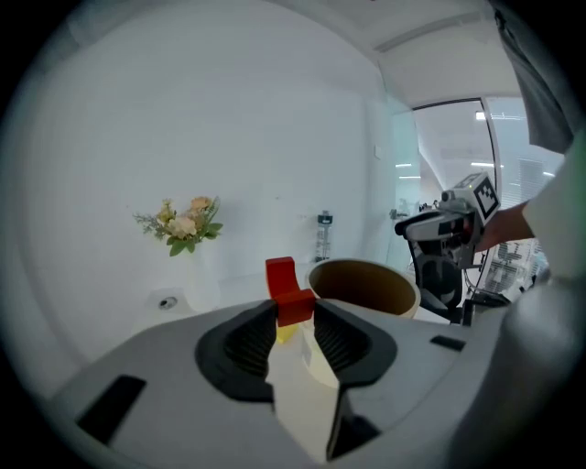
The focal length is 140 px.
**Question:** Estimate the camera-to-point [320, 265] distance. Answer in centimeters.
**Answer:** 26.4 cm

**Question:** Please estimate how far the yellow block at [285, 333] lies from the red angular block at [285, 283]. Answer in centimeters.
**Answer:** 23.4 cm

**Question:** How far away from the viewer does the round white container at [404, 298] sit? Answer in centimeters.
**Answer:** 17.9 cm

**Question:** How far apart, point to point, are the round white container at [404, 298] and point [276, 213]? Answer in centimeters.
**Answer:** 49.4 cm

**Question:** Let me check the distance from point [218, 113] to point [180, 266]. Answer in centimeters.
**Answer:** 57.5 cm

